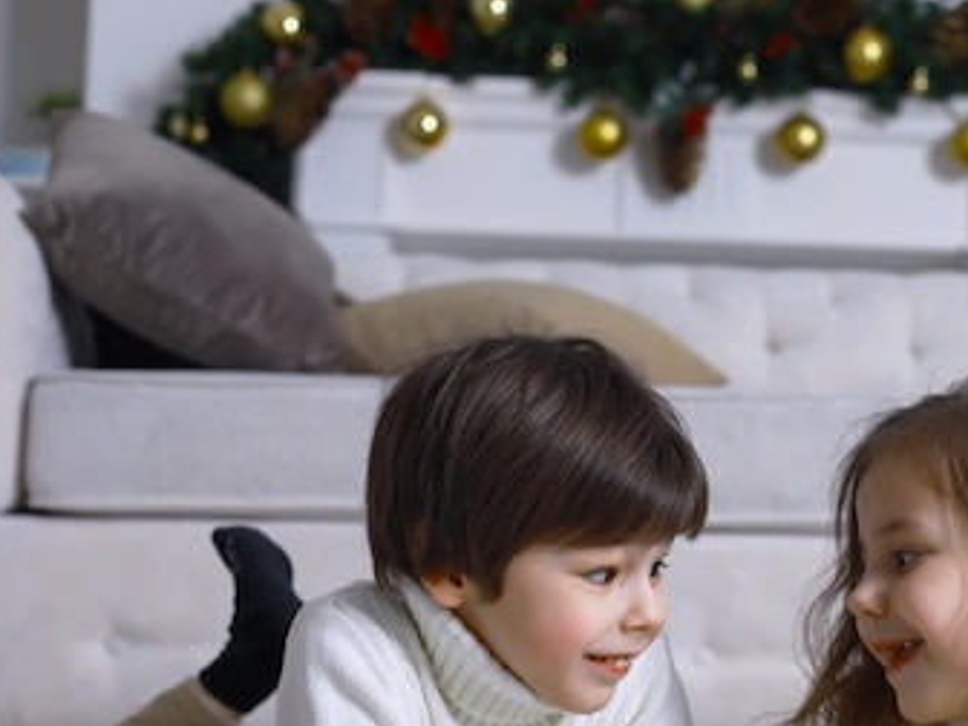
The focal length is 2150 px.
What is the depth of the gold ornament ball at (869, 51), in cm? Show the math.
Opposite edges: (866, 25), (866, 84)
Real size ≈ 11.2 cm
Size in pixels = 84 - 25 = 59 px
Distance from the camera = focal length * real size / size in pixels = 2150 * 11.2 / 59 = 408.1 cm
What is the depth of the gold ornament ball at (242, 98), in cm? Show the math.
Opposite edges: (246, 68), (246, 129)
Real size ≈ 11.4 cm
Size in pixels = 129 - 68 = 61 px
Distance from the camera = focal length * real size / size in pixels = 2150 * 11.4 / 61 = 401.8 cm
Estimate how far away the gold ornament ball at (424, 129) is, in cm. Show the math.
Opposite edges: (402, 147), (444, 110)
Real size ≈ 10.6 cm
Size in pixels = sqrt((444 - 402)^2 + (147 - 110)^2) = 56 px
Distance from the camera = focal length * real size / size in pixels = 2150 * 10.6 / 56 = 407.0 cm
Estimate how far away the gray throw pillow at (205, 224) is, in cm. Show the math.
Opposite edges: (29, 197), (346, 369)
Real size ≈ 38.5 cm
Size in pixels = sqrt((346 - 29)^2 + (369 - 197)^2) = 361 px
Distance from the camera = focal length * real size / size in pixels = 2150 * 38.5 / 361 = 229.3 cm
